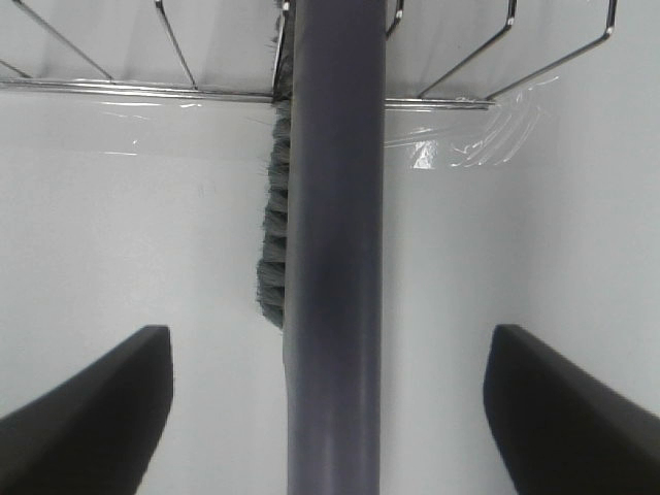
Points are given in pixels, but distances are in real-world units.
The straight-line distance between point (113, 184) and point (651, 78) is 11 inches.
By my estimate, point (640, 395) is 11 inches from the camera.
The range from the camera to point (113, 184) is 10 inches.
